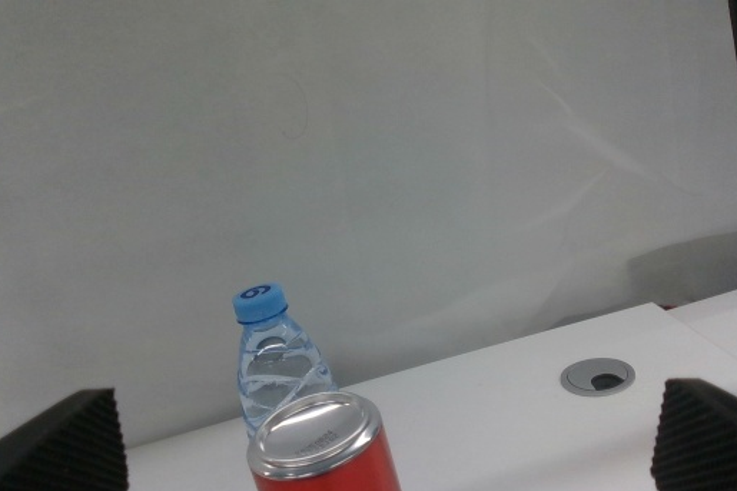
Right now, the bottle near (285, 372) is 0.295 meters from the gripper tips.
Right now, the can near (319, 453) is 0.178 meters from the gripper tips.
